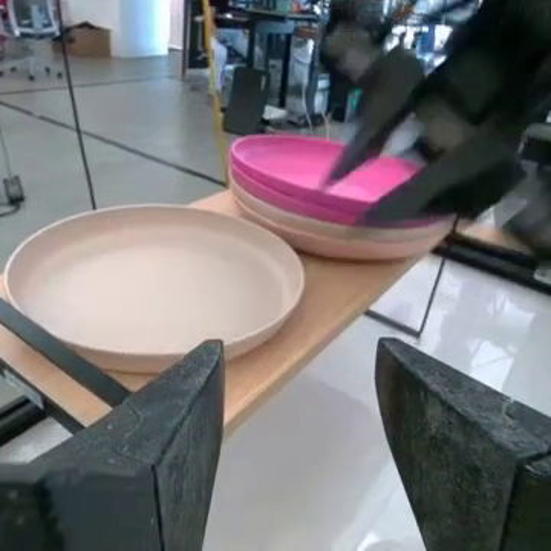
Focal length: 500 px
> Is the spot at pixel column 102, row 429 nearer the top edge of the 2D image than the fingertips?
No
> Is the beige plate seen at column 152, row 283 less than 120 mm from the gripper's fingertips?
No
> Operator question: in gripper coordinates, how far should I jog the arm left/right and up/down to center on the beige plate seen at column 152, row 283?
Left: 86 mm / down: 63 mm
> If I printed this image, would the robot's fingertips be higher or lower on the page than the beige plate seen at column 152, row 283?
Lower
